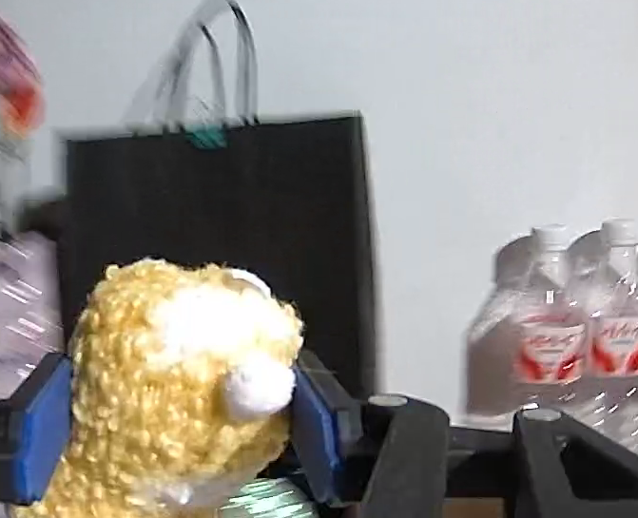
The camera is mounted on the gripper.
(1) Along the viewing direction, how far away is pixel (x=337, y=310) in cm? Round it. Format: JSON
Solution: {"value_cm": 51}
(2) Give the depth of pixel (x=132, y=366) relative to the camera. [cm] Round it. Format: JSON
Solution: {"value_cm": 12}
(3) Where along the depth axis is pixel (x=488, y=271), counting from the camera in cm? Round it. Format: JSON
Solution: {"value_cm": 60}
